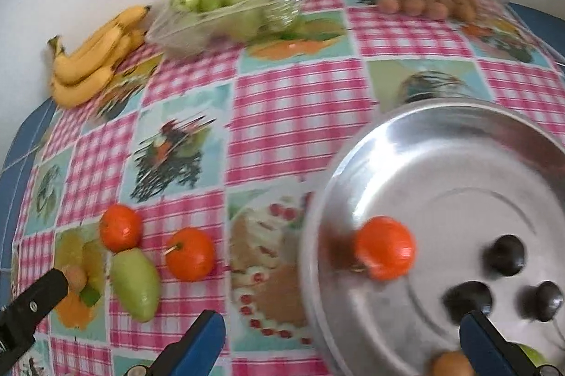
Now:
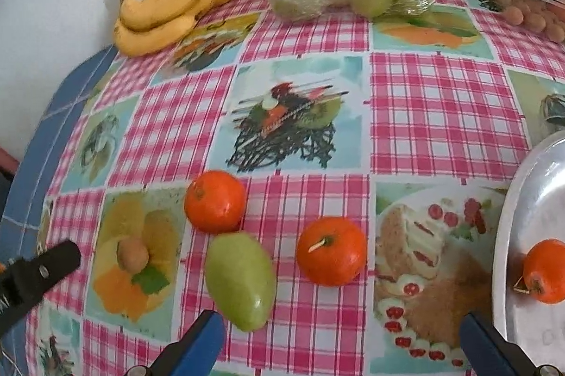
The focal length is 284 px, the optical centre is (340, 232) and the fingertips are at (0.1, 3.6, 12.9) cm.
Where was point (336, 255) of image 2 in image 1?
[185, 257]
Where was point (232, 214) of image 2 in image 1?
[130, 236]
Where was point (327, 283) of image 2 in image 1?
[185, 279]
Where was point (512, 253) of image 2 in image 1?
[340, 236]
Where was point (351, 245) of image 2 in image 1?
[197, 248]
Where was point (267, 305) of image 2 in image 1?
[154, 302]
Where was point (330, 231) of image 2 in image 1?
[181, 238]
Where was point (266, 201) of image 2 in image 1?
[155, 222]
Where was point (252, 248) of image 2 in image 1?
[139, 260]
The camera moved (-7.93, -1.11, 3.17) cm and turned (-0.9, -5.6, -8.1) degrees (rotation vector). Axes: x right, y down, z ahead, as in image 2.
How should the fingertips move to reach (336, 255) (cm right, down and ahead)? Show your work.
In image 1: (185, 257)
Lens distortion: too large to triangulate
Depth ≈ 13.5 cm
Right of the camera = (x − centre x) × depth / focal length = (336 − 340) × 13.5 / 284 = -0.2 cm
Down from the camera = (y − centre y) × depth / focal length = (255 − 232) × 13.5 / 284 = 1.1 cm
Offset = (right, down, depth) − fingertips = (-0.2, 1.1, 13.5) − (0.1, 3.6, 12.9) = (-0.3, -2.5, 0.6) cm
If I closed now, would that point be between the fingertips? no
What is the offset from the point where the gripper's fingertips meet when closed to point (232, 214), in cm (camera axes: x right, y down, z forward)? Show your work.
In image 1: (130, 236)
Lens distortion: too large to triangulate
Depth ≈ 15.5 cm
Right of the camera ≈ -6.2 cm
Down from the camera ≈ -1.0 cm
Offset = (right, down, depth) − fingertips = (-6.2, -1.0, 15.5) − (0.1, 3.6, 12.9) = (-6.3, -4.6, 2.6) cm
If I closed now, would that point be between the fingertips? no
